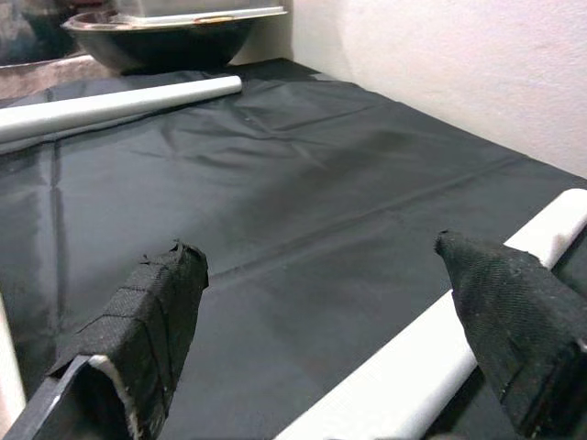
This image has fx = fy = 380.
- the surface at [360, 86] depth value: 67.2 cm
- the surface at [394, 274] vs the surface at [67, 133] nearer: the surface at [394, 274]
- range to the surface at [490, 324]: 8.0 cm
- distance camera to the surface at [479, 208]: 35.7 cm
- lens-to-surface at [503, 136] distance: 48.3 cm
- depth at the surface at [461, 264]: 9.3 cm
